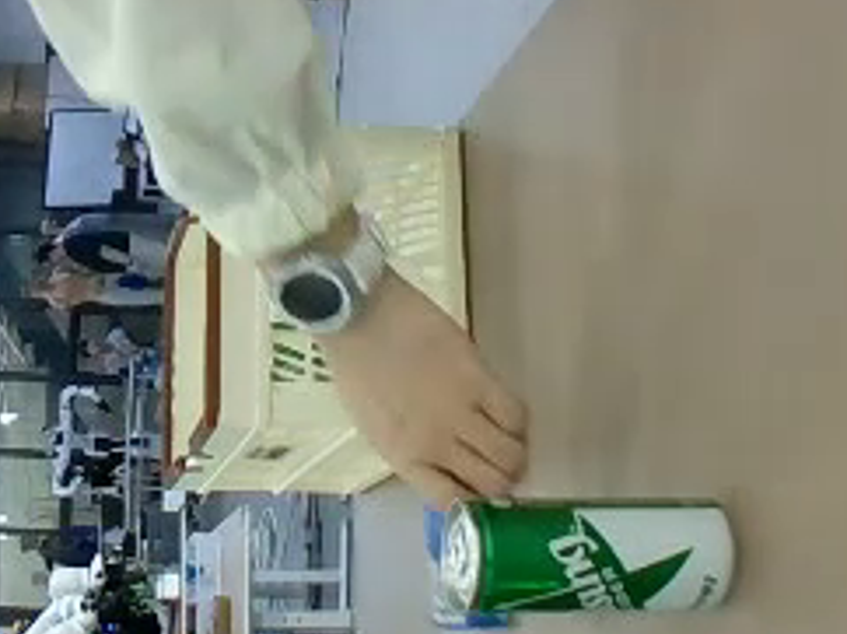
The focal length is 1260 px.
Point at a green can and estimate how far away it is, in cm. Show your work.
Pixel: (589, 555)
Edge pixels: (586, 502), (586, 611)
Size in the image = 611 - 502 = 109 px
Actual size ≈ 5.0 cm
Depth = focal length · actual size / size in the image = 1260 · 5.0 / 109 = 57.8 cm
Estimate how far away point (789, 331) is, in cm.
54.0
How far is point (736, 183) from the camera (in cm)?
58.5
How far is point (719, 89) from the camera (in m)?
0.602
